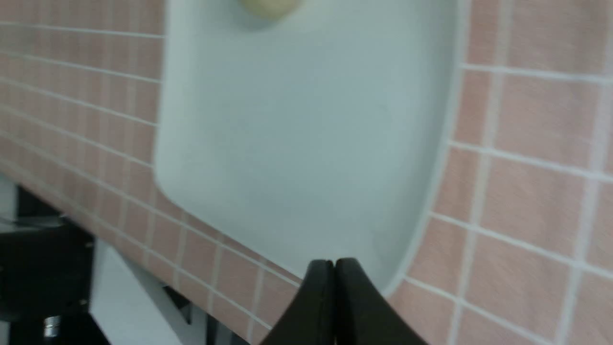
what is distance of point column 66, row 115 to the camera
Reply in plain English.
Point column 66, row 115 sits about 56.6 centimetres away.
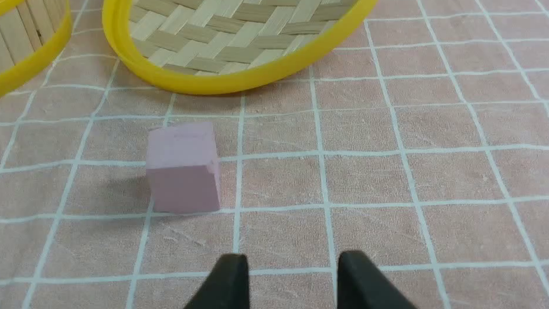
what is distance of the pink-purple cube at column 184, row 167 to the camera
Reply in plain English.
The pink-purple cube at column 184, row 167 sits about 26.1 centimetres away.
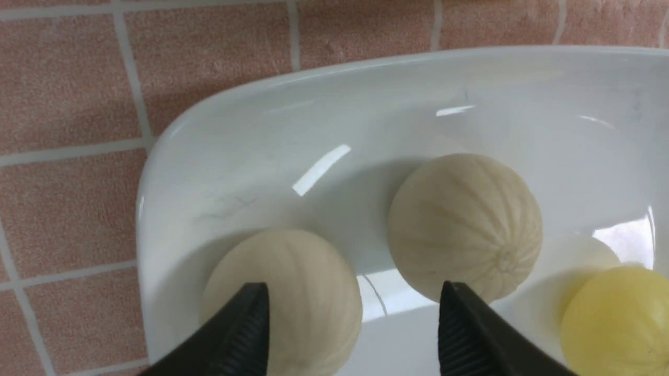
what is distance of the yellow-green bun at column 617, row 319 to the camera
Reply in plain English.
The yellow-green bun at column 617, row 319 sits about 18.0 centimetres away.
